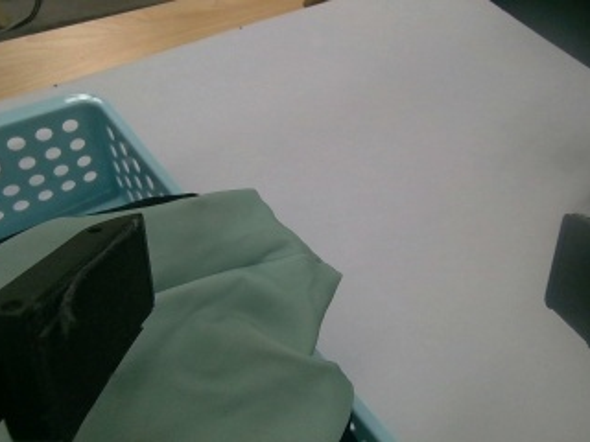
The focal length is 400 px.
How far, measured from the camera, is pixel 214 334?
0.406ft

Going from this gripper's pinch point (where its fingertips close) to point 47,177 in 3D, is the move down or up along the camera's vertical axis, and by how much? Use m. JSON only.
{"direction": "up", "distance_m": 0.030}

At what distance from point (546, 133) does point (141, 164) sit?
1.427 feet

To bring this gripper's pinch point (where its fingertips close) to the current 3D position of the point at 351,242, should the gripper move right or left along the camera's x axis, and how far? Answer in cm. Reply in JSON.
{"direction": "right", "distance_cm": 3.3}

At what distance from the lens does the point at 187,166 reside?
334mm

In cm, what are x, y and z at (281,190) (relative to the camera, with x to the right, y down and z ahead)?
(-1.1, -2.6, 33.7)

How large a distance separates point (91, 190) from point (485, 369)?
31.3 cm

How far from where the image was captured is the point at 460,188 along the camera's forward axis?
37.6 centimetres

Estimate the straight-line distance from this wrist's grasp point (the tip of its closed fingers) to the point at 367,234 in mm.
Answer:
223

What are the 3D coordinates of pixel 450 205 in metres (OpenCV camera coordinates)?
(0.143, -0.014, 0.363)

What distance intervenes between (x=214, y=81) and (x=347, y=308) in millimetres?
254

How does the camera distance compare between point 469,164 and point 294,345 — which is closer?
point 294,345

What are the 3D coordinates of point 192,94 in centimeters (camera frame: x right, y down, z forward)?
(-9.6, -11.9, 38.0)

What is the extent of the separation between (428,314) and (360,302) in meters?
0.054

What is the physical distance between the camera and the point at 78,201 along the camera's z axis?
29.0 cm

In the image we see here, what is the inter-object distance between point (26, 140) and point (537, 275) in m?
0.392

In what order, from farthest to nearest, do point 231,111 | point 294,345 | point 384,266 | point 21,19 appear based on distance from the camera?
point 21,19
point 231,111
point 384,266
point 294,345

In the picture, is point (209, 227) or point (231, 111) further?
point (231, 111)

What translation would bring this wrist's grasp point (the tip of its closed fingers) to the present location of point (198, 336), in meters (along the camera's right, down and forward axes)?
(-0.043, 0.033, 0.012)

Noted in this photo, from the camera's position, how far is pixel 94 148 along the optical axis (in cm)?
26.8

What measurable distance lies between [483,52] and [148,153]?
1.536 ft

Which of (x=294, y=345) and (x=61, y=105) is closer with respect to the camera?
(x=294, y=345)

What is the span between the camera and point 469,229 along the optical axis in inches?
13.85

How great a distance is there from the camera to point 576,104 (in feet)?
1.587

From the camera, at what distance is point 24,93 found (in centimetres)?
36.8

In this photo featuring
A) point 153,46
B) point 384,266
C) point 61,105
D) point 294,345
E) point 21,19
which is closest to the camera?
point 294,345

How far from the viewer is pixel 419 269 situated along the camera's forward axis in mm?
320
